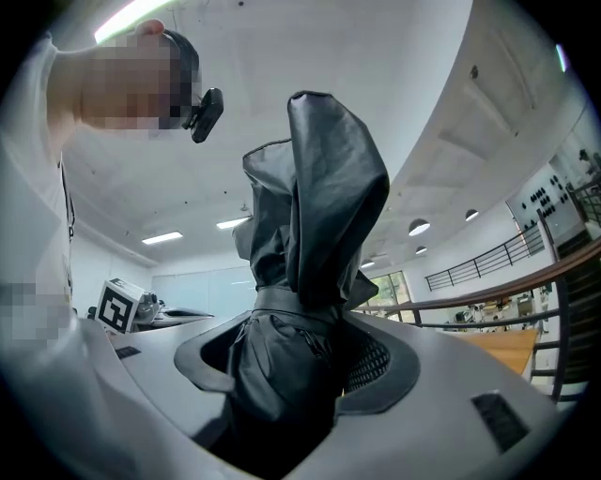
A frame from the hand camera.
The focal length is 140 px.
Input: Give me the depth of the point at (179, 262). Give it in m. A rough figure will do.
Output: 3.22 metres
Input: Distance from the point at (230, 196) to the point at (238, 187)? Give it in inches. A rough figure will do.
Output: 13 inches
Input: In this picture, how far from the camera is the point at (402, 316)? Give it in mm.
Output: 5559 millimetres
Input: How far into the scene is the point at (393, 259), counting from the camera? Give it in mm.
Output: 5222 millimetres
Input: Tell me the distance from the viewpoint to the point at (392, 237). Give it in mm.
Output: 5851 millimetres
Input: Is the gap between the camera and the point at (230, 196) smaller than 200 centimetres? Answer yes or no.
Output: no
